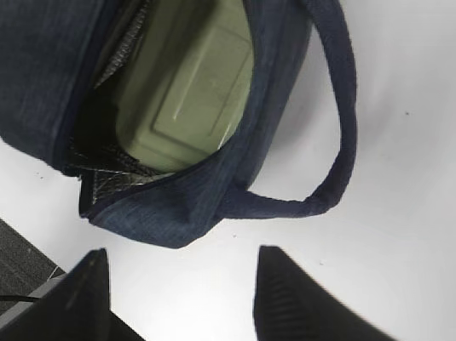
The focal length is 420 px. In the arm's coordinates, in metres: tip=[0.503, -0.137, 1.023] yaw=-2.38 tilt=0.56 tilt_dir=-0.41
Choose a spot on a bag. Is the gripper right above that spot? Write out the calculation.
Bag: pixel (36, 51)
Where the gripper would land: (243, 242)
Offset right in the picture ≈ -0.079 m
Offset up in the picture ≈ 0.096 m
Picture right, in the arm's axes = (cos(yaw), sin(yaw)) = (cos(-2.38), sin(-2.38)) = (-0.724, -0.690)
Picture up, in the arm's axes = (-sin(yaw), cos(yaw)) = (0.690, -0.724)
Move = offset right × picture right + offset up × picture up = -0.079 × (-0.724, -0.690) + 0.096 × (0.690, -0.724) = (0.123, -0.015) m
Goal = tip + move = (0.503, -0.137) + (0.123, -0.015) = (0.626, -0.152) m
Length of the move = √(0.123² + (-0.015)²) = 0.124 m
Lined up (within 0.02 m)? 0.124 ≥ 0.02, so no
